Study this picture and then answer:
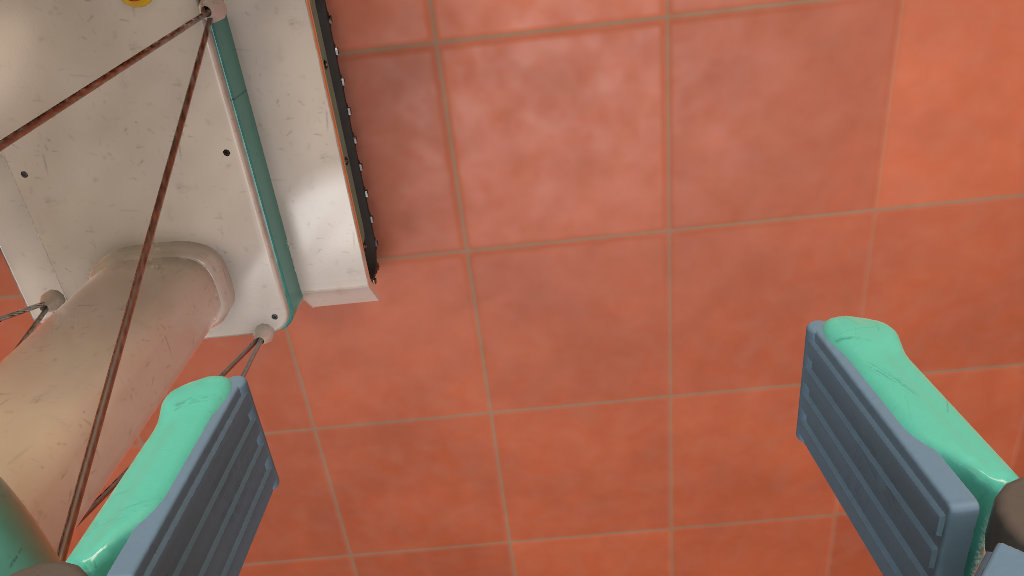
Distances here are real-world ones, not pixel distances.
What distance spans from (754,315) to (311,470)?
0.872m

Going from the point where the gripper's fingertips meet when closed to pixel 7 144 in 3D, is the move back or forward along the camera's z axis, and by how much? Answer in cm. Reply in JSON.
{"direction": "forward", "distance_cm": 38.1}

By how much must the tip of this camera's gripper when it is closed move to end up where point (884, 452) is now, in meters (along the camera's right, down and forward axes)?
(0.048, 0.002, -0.032)

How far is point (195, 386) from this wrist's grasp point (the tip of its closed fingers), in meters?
0.057

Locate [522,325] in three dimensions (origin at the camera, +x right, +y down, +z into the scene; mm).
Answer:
(18, 65, 1292)

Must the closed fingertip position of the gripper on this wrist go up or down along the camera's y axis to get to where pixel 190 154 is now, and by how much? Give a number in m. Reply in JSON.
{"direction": "up", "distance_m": 0.185}

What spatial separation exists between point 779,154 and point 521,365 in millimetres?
553

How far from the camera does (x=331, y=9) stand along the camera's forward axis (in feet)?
3.441

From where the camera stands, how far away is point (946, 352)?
1326 millimetres

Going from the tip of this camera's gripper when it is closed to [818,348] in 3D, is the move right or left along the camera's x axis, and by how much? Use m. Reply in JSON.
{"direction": "right", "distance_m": 0.047}

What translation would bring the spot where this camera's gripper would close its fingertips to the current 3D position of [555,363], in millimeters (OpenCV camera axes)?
(74, 114, 1194)

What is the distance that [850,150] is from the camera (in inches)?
45.34

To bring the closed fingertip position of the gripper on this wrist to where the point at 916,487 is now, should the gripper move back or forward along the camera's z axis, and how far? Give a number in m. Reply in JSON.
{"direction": "back", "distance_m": 0.040}

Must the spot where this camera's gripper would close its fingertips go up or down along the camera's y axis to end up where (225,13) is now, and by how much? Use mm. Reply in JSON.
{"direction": "up", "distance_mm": 330}

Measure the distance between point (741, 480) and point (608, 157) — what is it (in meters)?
0.719

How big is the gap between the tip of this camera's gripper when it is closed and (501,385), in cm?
122.5

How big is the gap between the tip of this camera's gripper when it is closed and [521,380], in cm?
121.9

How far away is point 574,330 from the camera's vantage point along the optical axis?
1297mm

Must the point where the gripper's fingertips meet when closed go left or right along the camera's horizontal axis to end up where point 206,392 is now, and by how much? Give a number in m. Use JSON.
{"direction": "left", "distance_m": 0.054}

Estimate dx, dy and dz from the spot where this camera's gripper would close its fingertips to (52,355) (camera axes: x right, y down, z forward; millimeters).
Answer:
(-463, 47, 613)
